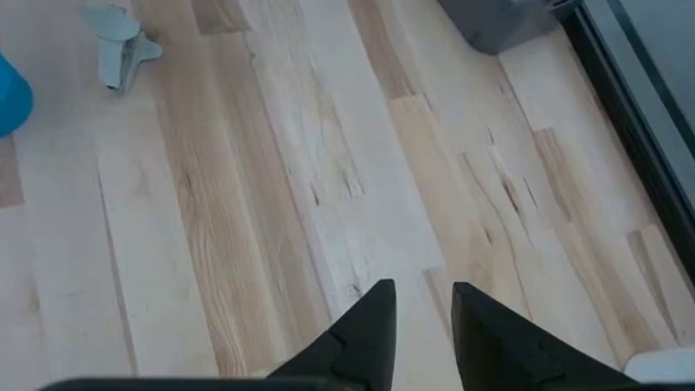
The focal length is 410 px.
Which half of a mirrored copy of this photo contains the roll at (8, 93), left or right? Right
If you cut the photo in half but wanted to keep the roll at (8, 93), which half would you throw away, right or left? Right
